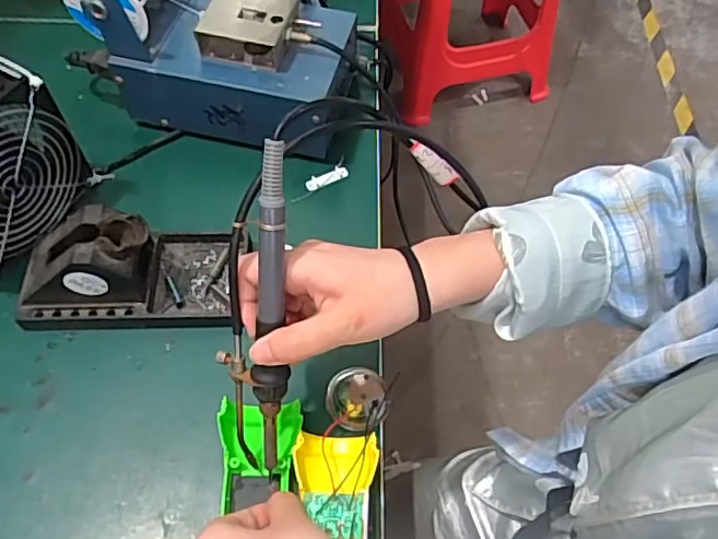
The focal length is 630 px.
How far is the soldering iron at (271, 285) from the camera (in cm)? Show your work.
Opposite edges: (271, 138), (271, 475)
True size parallel to the image plane ≈ 18.3 cm
Size in the image = 475 − 138 = 337 px
Depth = focal length × true size ÷ size in the image = 630 × 18.3 ÷ 337 = 34.2 cm
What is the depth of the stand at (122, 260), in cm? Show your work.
Opposite edges: (22, 280), (227, 280)
True size parallel to the image plane ≈ 14.3 cm
Size in the image = 227 − 22 = 205 px
Depth = focal length × true size ÷ size in the image = 630 × 14.3 ÷ 205 = 43.9 cm
